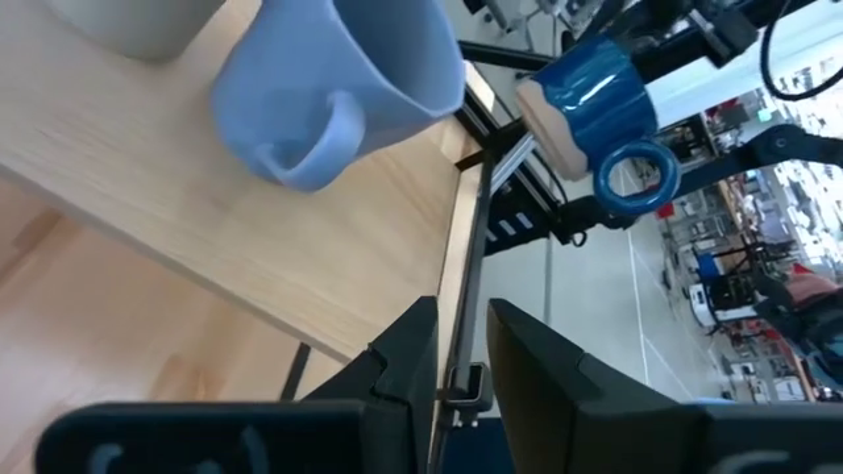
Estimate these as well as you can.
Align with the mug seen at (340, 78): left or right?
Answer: Left.
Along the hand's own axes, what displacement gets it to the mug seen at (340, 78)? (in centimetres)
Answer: 4.1 cm left; 5.8 cm up; 6.8 cm forward.
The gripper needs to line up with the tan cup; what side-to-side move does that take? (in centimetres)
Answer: 12.5 cm left.
